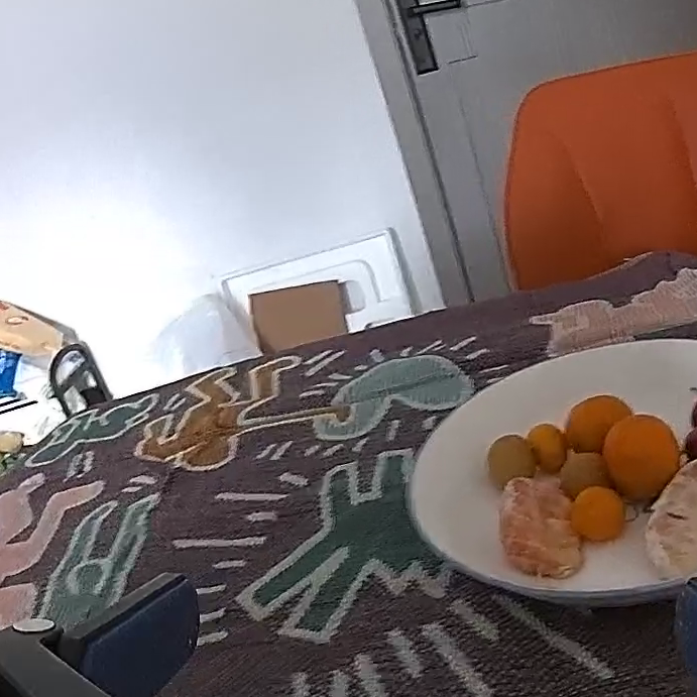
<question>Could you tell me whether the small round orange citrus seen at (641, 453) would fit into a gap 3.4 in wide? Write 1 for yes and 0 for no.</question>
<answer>1</answer>
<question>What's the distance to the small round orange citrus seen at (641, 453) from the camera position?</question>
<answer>about 13.3 in</answer>
